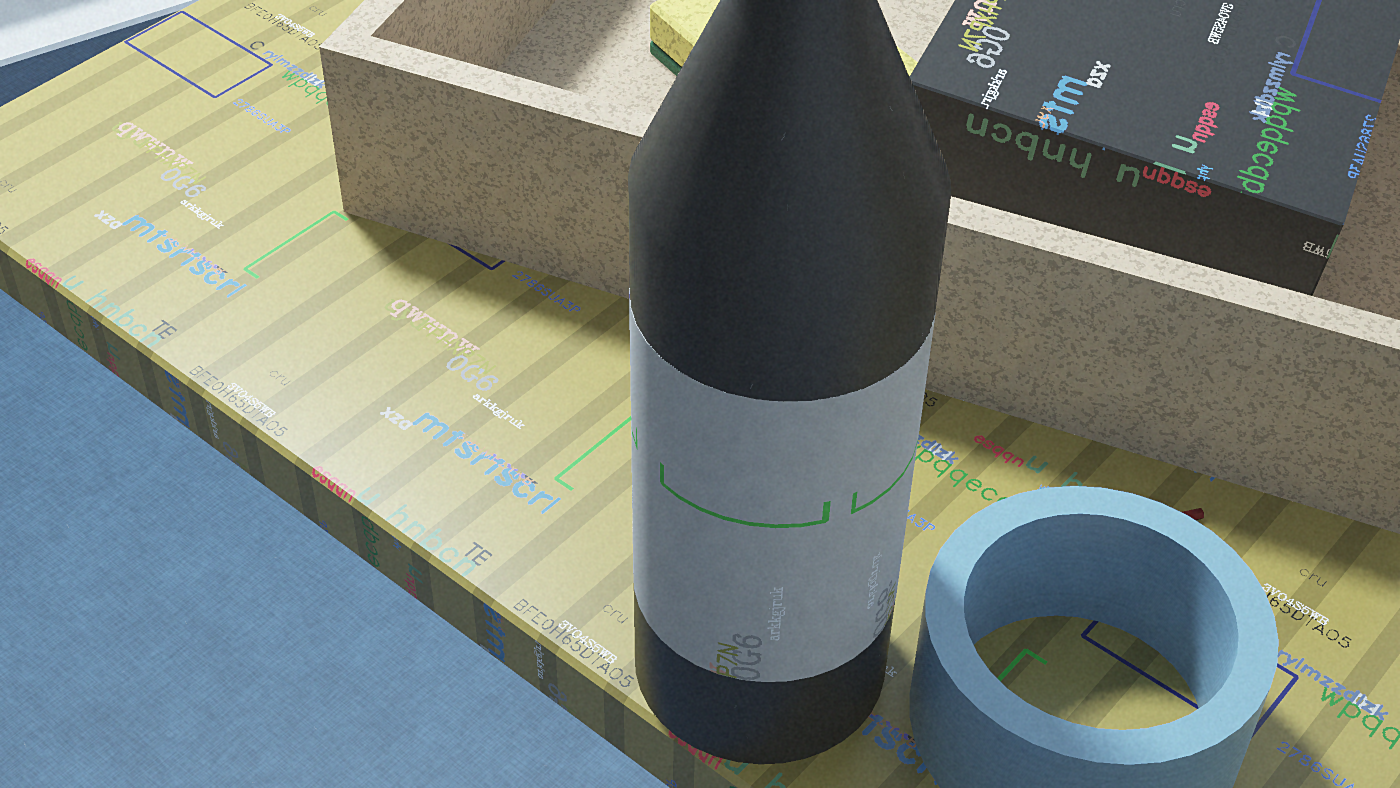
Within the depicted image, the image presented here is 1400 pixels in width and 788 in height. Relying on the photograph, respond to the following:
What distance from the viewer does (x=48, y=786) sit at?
5.400 feet

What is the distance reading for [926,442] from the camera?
2.146 feet

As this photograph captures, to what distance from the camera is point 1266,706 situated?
0.58 meters

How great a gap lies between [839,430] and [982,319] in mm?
186

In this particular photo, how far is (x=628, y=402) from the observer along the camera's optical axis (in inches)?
26.19

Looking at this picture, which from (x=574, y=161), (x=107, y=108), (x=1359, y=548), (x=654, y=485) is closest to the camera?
(x=654, y=485)

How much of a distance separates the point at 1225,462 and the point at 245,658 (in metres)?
1.26

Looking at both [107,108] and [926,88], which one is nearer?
[926,88]

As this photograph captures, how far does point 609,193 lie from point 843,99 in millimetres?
261

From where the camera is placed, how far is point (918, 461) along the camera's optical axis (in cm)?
64.8

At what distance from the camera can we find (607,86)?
2.579 feet

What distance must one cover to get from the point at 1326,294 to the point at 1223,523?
122 millimetres

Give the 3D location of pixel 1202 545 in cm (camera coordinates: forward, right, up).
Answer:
(56.1, 14.5, -4.4)

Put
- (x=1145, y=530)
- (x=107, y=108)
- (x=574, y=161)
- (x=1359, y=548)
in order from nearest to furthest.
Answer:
(x=1145, y=530)
(x=1359, y=548)
(x=574, y=161)
(x=107, y=108)

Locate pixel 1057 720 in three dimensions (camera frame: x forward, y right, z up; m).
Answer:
(0.517, 0.095, -0.087)

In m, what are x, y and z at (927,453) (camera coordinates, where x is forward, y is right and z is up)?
(0.651, 0.076, -0.020)

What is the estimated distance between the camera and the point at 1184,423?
2.082 feet

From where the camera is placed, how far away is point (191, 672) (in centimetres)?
173.1

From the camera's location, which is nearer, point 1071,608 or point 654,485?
point 654,485

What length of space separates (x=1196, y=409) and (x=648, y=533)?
0.682ft

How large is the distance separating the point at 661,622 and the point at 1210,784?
6.15 inches

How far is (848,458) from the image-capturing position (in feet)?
1.56
